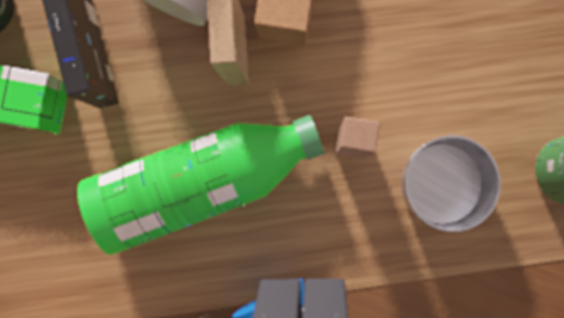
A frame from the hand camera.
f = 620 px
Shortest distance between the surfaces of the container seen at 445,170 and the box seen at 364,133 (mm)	28 mm
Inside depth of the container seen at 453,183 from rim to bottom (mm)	38 mm
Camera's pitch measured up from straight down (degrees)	4°
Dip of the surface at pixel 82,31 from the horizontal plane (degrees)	89°
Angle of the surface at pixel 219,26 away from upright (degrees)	90°
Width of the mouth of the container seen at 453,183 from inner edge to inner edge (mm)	65 mm
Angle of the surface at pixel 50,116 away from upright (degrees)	0°
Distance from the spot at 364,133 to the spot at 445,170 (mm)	105 mm
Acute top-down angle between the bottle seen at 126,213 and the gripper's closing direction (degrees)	20°
